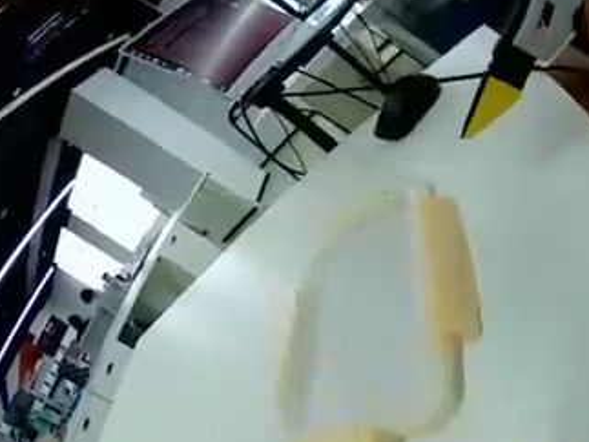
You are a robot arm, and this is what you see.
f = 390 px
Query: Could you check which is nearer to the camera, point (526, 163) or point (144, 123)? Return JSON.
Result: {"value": "point (526, 163)"}
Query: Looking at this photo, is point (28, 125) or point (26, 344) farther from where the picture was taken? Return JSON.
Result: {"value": "point (26, 344)"}
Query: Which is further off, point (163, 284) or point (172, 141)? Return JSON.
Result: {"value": "point (172, 141)"}
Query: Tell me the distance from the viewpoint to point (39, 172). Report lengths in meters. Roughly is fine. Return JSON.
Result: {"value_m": 3.8}
